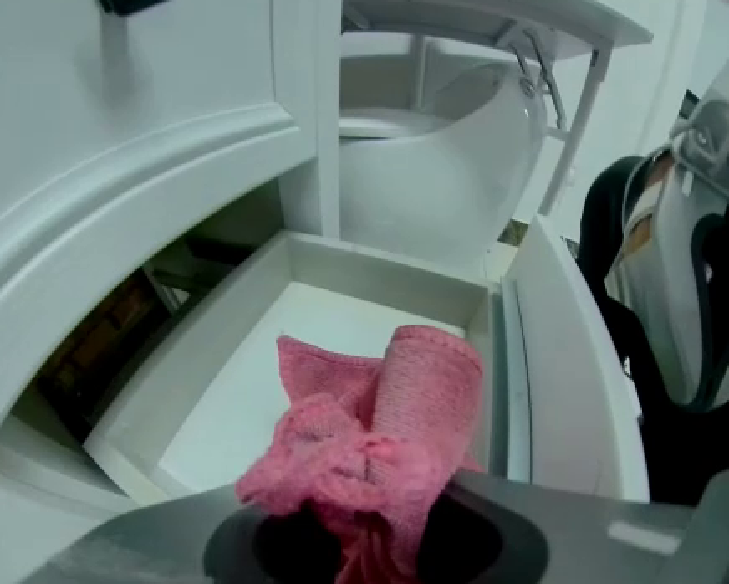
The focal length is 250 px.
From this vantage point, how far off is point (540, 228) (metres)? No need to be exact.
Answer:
0.17 m
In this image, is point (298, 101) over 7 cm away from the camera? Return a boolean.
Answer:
true
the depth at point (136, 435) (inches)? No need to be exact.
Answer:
4 in
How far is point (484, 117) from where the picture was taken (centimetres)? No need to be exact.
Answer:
45 cm
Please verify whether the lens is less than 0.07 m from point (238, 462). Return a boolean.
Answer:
false
